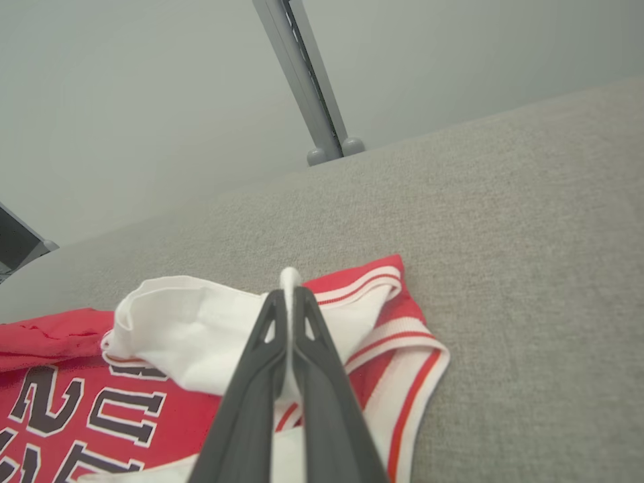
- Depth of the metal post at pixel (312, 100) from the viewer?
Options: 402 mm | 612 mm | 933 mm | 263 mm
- 612 mm
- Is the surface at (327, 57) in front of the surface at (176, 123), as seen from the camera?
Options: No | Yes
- Yes
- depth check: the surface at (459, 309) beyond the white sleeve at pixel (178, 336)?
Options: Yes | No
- Yes
